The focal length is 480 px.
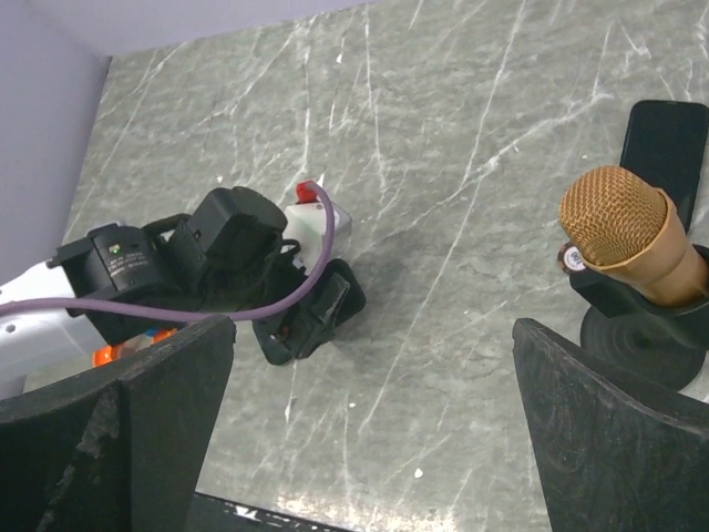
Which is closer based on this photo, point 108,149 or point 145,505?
point 145,505

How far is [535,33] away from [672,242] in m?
0.469

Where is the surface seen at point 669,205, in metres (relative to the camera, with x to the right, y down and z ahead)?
(0.149, -0.028, 0.215)

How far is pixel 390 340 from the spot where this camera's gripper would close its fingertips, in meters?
0.423

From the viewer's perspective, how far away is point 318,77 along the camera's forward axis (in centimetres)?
71.2

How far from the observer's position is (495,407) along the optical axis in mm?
497

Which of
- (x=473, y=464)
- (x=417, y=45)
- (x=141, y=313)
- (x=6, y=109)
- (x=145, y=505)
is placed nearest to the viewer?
(x=145, y=505)

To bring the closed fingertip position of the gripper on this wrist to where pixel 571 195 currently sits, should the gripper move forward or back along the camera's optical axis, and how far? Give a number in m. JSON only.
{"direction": "forward", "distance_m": 0.080}

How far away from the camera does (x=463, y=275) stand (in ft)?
1.793

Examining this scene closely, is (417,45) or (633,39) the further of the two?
(417,45)

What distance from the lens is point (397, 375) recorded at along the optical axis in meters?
0.552

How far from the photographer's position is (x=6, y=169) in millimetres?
825

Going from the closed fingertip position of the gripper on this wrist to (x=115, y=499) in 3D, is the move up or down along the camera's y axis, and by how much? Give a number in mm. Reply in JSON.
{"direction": "down", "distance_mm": 25}

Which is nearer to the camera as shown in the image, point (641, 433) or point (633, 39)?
point (641, 433)

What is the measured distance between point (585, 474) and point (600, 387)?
19 mm

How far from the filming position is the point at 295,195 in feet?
2.221

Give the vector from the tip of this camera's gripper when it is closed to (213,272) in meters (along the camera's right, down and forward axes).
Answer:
(-0.122, -0.013, 0.260)

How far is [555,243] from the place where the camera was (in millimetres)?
511

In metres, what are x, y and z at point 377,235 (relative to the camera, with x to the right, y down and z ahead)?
(0.030, -0.038, 0.606)

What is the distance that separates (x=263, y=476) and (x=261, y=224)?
1.149 ft

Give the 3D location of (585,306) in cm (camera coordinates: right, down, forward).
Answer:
(24.1, 4.2, 48.3)

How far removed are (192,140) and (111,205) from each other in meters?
0.183

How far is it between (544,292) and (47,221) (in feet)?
2.771

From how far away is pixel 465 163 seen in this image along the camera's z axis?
1.900 feet

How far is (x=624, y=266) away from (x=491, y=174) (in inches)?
14.29

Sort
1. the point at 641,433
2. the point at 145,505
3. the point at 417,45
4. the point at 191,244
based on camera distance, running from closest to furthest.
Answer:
the point at 641,433
the point at 145,505
the point at 191,244
the point at 417,45

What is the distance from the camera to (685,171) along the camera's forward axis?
0.463 m
